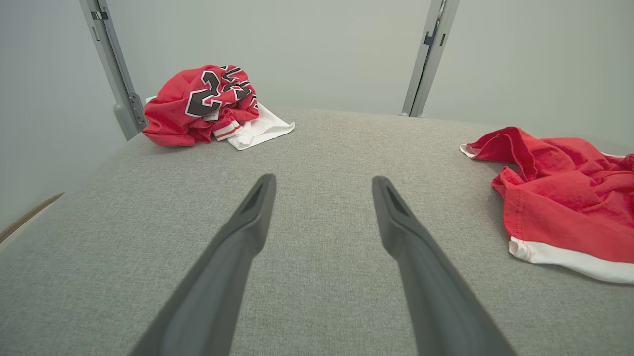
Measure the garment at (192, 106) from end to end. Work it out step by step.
Actual size ≈ 15.6 cm
Edges: (145, 117), (254, 94)
Apparent size = √((254 - 145)² + (117 - 94)²) = 111 px
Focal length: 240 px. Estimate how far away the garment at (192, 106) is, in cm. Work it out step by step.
Distance = focal length × actual size / apparent size = 240 × 15.6 / 111 = 33.7 cm
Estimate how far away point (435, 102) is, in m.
0.843
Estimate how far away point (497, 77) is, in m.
0.774
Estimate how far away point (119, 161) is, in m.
0.337
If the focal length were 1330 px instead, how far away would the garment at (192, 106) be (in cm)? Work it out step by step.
Distance = focal length × actual size / apparent size = 1330 × 15.6 / 111 = 186.9 cm
